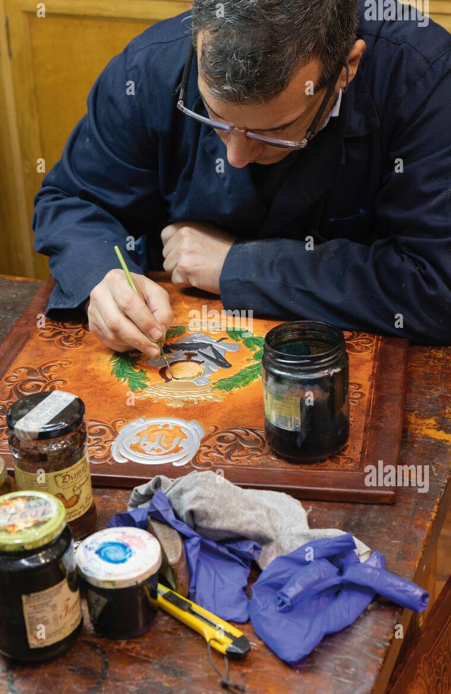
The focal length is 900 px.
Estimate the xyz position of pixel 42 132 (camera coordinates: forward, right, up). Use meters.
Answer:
(3.15, -0.64, 0.75)

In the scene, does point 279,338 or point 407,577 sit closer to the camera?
point 407,577

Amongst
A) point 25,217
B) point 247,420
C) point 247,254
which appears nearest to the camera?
point 247,420

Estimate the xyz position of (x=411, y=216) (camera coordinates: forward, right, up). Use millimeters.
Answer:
(1627, 337, 236)

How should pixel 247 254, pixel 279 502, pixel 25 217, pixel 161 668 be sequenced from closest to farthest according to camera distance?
1. pixel 161 668
2. pixel 279 502
3. pixel 247 254
4. pixel 25 217

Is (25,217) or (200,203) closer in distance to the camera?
(200,203)

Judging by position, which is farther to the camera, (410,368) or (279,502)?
(410,368)

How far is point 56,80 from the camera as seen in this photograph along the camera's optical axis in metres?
3.03

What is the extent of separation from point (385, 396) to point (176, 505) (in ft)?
1.45

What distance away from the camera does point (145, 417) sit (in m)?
1.40

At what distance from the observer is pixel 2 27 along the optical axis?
9.90 feet

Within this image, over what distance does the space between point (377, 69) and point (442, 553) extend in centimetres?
149

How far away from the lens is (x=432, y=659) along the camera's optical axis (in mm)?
1501

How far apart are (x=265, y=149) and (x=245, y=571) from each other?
0.77 m

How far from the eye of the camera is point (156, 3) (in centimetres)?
279

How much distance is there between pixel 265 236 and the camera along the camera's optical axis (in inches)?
70.8

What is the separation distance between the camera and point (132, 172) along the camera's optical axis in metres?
1.83

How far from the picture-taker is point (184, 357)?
156cm

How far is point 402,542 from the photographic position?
45.1 inches

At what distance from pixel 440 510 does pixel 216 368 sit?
47cm

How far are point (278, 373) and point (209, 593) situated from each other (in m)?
0.32

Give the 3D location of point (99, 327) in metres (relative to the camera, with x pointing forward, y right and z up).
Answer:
(1.56, -0.22, 0.03)

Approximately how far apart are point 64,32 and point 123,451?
2.05m
